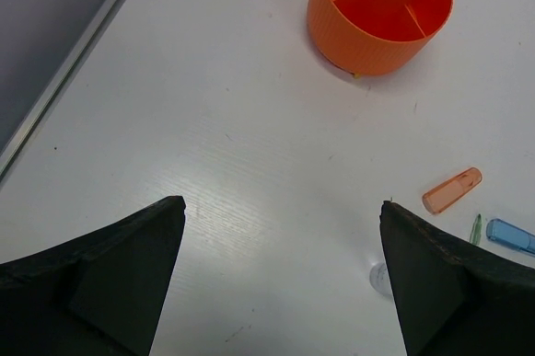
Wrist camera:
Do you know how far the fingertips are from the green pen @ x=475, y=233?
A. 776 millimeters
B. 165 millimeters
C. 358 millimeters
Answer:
C
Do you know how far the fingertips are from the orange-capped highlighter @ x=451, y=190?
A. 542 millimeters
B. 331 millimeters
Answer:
B
